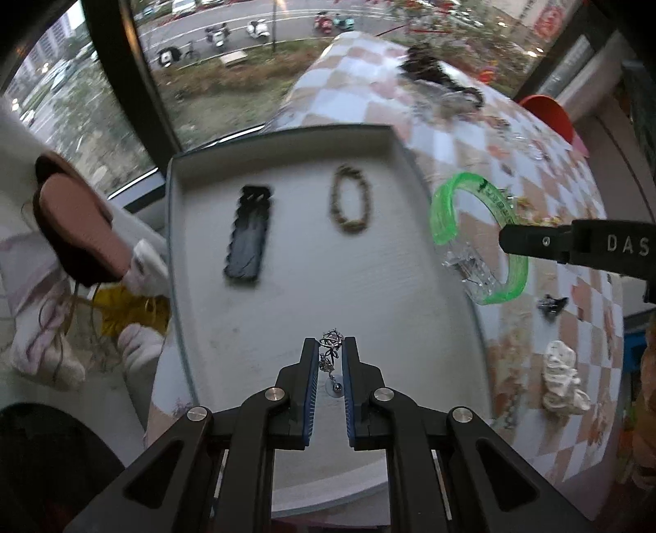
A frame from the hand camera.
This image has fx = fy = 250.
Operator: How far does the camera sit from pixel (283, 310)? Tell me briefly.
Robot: Estimated at 18.5 centimeters.
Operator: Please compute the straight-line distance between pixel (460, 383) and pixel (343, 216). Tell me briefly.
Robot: roughly 17.9 centimeters
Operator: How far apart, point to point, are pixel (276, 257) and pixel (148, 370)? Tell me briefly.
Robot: Around 54.5 centimeters, point to point.
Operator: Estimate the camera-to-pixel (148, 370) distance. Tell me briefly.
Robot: Looks like 47.3 centimeters.
